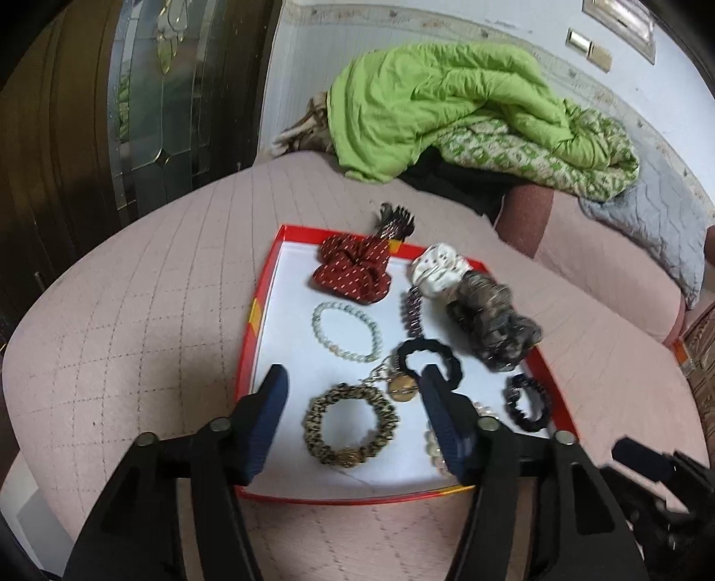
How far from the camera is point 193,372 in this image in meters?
0.170

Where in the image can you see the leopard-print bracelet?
(351,425)

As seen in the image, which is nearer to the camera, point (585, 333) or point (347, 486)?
point (347, 486)

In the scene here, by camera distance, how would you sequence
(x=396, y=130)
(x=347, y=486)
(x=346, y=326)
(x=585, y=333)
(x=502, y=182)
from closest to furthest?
(x=347, y=486), (x=346, y=326), (x=585, y=333), (x=396, y=130), (x=502, y=182)

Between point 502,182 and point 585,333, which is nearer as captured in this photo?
point 585,333

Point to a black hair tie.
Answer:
(431, 358)

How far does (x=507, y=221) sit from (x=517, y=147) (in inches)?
7.13

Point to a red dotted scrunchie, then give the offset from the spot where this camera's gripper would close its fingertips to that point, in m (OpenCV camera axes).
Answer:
(353,268), offset (-0.002, -0.062, 0.114)

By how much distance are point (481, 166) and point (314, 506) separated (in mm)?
650

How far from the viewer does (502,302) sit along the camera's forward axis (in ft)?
0.660

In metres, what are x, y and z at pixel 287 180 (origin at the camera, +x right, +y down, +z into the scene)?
(-0.128, -0.222, 0.471)

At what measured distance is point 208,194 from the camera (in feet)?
1.292

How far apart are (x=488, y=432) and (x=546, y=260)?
0.630m

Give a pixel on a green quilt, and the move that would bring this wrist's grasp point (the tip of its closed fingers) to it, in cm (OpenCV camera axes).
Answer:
[447,112], offset (20.2, -44.4, 34.6)

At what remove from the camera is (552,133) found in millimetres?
428

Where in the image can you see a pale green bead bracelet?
[346,331]

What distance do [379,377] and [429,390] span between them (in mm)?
105

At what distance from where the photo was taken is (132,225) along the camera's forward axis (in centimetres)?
29.5

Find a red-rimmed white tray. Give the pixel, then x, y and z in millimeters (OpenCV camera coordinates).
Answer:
(250, 340), at (-72, 28, 177)

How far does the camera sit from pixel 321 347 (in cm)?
21.0

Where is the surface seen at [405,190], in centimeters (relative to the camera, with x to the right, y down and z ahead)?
(10.3, -22.7, 53.8)

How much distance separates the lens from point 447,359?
224 millimetres

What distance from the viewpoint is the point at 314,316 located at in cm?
23.0
